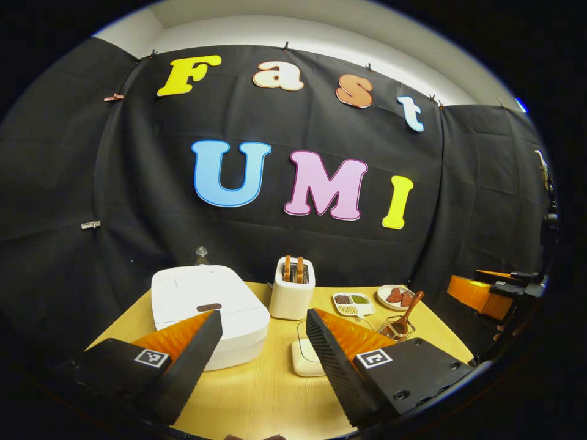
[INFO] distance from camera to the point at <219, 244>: 75.8 centimetres
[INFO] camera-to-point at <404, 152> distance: 76.2 centimetres
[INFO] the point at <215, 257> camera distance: 75.9 centimetres
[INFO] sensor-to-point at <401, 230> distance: 83.2 centimetres
